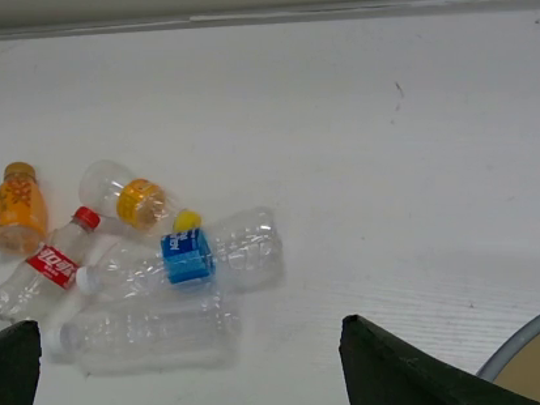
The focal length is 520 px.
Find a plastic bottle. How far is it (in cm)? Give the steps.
Pixel: (169, 331)
Endpoints: (138, 299), (144, 370)
Size in the image = sqrt((144 - 138)**2 + (370 - 299)**2) = 71 px
Physical size ~ 8.0 cm
Distance from the camera = focal length * physical size / size in the image = 520 * 8.0 / 71 = 58.6 cm
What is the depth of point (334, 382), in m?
0.488
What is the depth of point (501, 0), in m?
0.633
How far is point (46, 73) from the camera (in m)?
0.791
